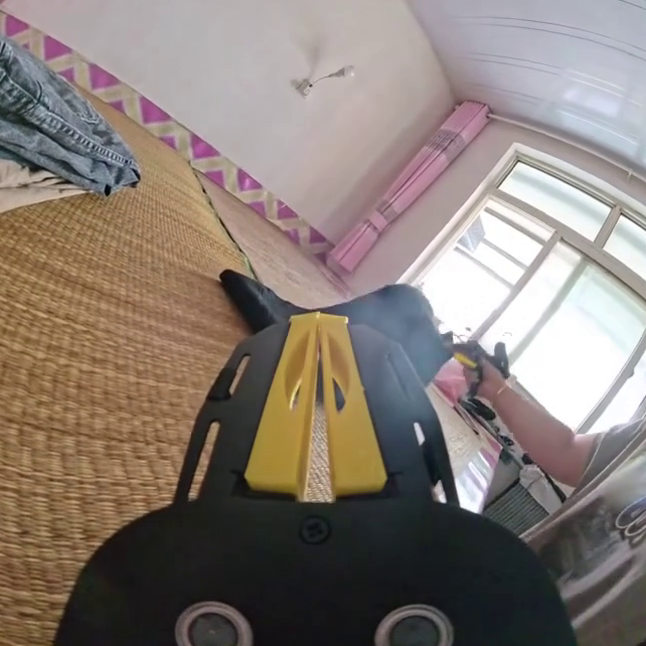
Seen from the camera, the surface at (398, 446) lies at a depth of 7.0 cm.
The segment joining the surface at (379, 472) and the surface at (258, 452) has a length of 3.2 cm.
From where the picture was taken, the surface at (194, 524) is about 4.6 cm away.
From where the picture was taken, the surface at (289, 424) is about 7.6 cm away.
